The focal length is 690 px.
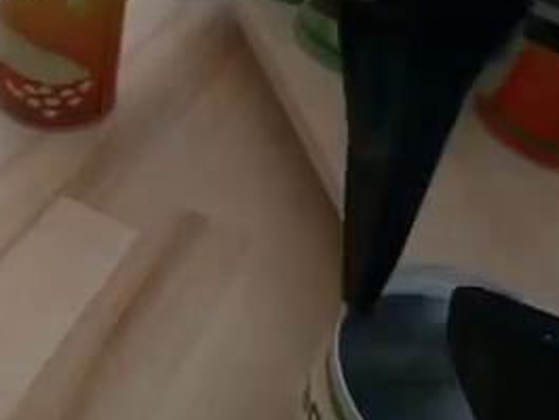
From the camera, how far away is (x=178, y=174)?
34.0cm

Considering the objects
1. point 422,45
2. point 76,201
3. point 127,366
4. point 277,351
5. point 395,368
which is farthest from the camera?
point 76,201

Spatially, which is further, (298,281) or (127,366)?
(298,281)

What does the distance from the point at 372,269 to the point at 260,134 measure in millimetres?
220

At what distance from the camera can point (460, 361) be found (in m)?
0.112

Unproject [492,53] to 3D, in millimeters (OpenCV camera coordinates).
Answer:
(43, -32, 149)

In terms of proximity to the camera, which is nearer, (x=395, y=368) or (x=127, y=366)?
(x=395, y=368)

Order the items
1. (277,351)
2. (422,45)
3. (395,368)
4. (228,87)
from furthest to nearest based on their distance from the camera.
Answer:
(228,87)
(277,351)
(395,368)
(422,45)

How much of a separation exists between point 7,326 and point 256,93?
20.5 centimetres

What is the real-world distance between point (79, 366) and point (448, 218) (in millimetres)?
162

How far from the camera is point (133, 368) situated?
0.263 metres

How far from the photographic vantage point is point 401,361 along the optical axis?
18.6 cm

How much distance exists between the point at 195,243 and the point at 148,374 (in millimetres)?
71

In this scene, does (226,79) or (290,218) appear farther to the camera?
(226,79)

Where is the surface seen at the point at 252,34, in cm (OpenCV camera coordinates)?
(-1.6, -9.3, 36.7)

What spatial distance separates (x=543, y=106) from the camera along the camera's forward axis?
1.064ft

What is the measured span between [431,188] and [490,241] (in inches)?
1.27

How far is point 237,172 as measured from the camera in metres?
0.353

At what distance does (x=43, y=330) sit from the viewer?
0.262 m

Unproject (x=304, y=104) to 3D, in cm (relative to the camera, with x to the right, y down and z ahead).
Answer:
(1.1, -5.0, 32.9)

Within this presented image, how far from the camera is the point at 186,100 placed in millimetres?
381

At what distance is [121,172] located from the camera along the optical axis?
1.084ft

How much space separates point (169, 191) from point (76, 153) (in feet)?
0.167
